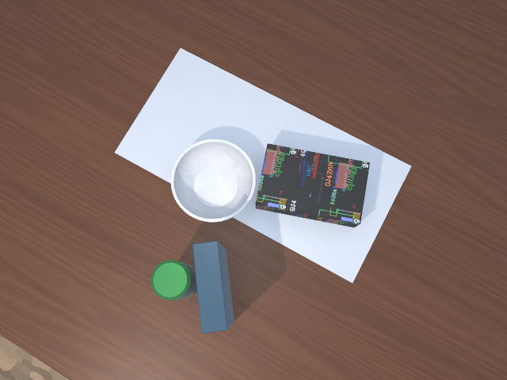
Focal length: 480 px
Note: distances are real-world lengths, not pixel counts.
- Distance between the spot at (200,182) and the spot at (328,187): 21.0 centimeters
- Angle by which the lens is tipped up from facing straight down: 12 degrees
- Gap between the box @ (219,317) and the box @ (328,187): 8.3 centimeters
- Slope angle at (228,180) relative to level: 0 degrees
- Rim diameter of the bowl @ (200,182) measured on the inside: 12.4 centimeters
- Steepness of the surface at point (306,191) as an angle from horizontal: 0 degrees
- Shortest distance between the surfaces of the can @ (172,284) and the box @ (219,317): 1.1 centimeters
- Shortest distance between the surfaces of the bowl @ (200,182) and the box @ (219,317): 4.1 centimeters
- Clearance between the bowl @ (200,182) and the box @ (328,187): 0.6 centimeters
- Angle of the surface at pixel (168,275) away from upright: 90 degrees
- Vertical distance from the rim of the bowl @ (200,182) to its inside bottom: 4.4 centimeters
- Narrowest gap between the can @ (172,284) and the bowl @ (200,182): 6.9 centimeters
